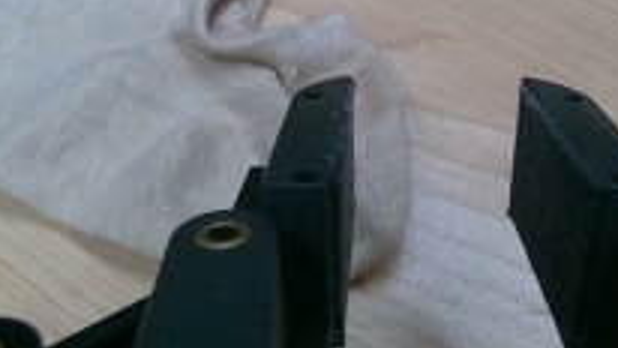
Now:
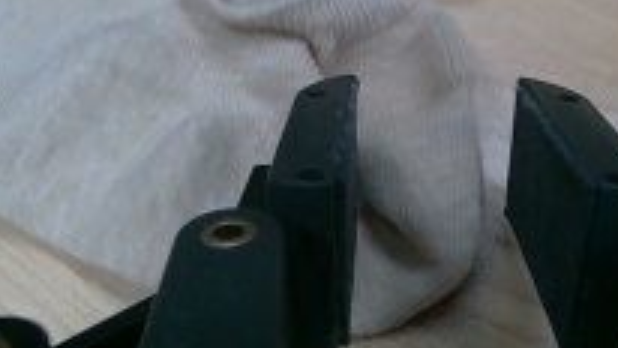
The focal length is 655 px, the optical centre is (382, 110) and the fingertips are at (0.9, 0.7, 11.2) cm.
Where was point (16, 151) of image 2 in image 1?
[36, 147]
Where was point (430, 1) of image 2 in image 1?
[372, 45]
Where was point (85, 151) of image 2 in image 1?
[92, 149]
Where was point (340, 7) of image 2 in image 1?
[302, 45]
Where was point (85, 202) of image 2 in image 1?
[92, 189]
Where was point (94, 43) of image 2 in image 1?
[102, 65]
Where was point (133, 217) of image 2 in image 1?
[133, 200]
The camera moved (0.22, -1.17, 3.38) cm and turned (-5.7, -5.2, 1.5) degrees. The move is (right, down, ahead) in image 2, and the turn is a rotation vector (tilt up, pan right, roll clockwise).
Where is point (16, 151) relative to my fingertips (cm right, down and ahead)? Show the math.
Match in image 1: (36, 147)
Lens distortion: small
With the camera's turn undone = (36, 147) rotated by (5.7, 5.2, -1.5) degrees = (109, 89)
Disparity in x = 109 - 16 = 93 px
Pixels from centre = 109 - 382 = -273 px
Depth = (focal length × move right - pixels from centre × move ahead) / disparity = (655 × 0.22 - (-273) × 3.38) / 93 = (144.1 - (-922.74)) / 93 = 1066.84 / 93 = 11.5 cm
Right of the camera = (x - centre x) × depth / focal length = (16 - 382) × 11.5 / 655 = -6.4 cm
Down from the camera = (y - centre y) × depth / focal length = (151 - 110) × 11.5 / 655 = 0.7 cm
Offset = (right, down, depth) - fingertips = (-6.4, 0.7, 11.5) - (0.9, 0.7, 11.2) = (-7.3, 0.0, 0.3) cm
Between the fingers? no
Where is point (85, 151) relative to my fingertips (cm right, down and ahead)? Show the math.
Match in image 1: (92, 149)
Lens distortion: small
With the camera's turn undone = (92, 149) rotated by (5.7, 5.2, -1.5) degrees = (161, 90)
Disparity in x = 161 - 85 = 76 px
Pixels from centre = 161 - 382 = -221 px
Depth = (focal length × move right - pixels from centre × move ahead) / disparity = (655 × 0.22 - (-221) × 3.38) / 76 = (144.1 - (-746.98)) / 76 = 891.08 / 76 = 11.7 cm
Right of the camera = (x - centre x) × depth / focal length = (85 - 382) × 11.7 / 655 = -5.3 cm
Down from the camera = (y - centre y) × depth / focal length = (151 - 110) × 11.7 / 655 = 0.7 cm
Offset = (right, down, depth) - fingertips = (-5.3, 0.7, 11.7) - (0.9, 0.7, 11.2) = (-6.2, 0.0, 0.5) cm
Between the fingers? no
